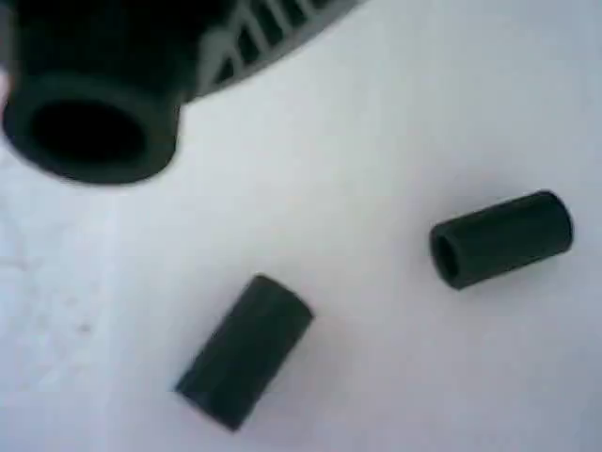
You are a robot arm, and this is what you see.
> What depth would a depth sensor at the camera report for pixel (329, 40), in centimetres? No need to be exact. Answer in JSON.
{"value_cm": 24}
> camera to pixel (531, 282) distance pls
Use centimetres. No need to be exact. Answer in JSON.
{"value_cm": 23}
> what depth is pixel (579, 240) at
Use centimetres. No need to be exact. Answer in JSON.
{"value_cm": 23}
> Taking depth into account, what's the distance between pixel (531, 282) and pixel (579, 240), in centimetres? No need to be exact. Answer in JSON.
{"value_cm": 3}
